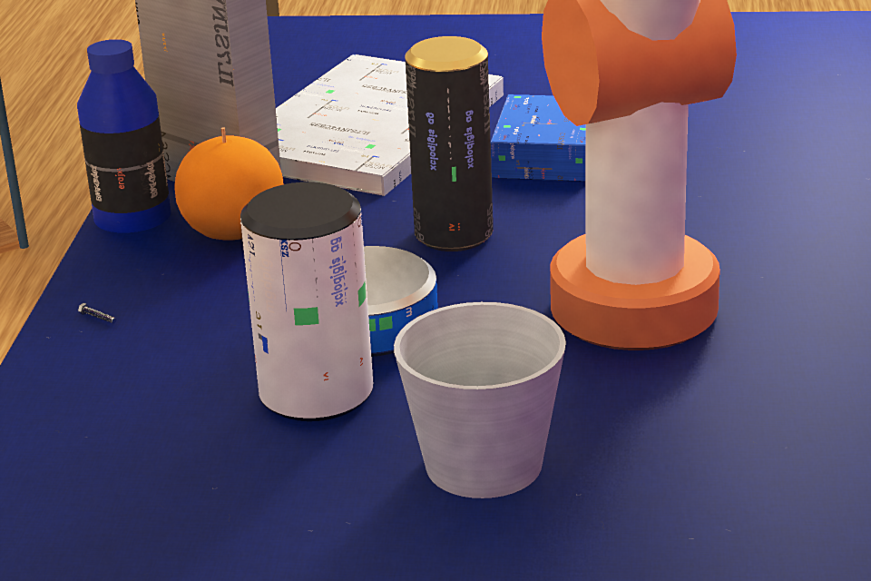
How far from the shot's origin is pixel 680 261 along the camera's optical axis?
1079 mm

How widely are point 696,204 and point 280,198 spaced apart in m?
0.36

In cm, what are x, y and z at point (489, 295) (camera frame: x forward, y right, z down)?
(113.6, 3.4, 0.3)

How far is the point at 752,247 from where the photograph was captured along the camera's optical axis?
1178 millimetres

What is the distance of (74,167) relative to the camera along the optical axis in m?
3.04

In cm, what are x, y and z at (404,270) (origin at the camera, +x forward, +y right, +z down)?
(109.6, -1.9, -1.2)

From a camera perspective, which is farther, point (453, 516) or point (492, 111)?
point (492, 111)

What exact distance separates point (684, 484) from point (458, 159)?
303 mm

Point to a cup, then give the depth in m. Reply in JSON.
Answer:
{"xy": [481, 420], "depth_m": 0.909}

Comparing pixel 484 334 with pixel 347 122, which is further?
pixel 347 122

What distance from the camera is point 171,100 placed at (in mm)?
1270

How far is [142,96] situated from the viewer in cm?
120.5

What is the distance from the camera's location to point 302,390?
3.285ft

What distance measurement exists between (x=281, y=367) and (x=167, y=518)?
11.1cm

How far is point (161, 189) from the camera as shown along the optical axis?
1239 mm

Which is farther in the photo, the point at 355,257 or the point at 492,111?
the point at 492,111

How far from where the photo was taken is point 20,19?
370.0cm

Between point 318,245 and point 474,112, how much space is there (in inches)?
8.83

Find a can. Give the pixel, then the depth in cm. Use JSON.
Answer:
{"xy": [450, 142], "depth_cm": 114.9}
